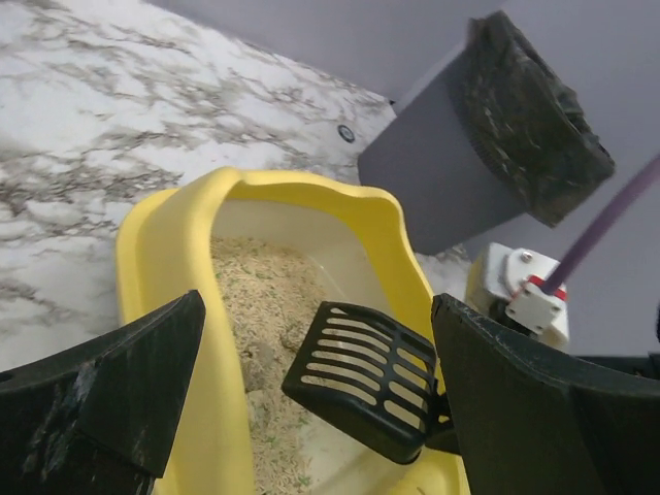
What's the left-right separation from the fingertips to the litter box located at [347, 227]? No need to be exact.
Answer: right 2 centimetres
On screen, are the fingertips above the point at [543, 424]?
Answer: yes
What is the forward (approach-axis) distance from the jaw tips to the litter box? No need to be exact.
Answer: approximately 23 centimetres
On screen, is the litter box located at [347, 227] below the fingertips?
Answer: no
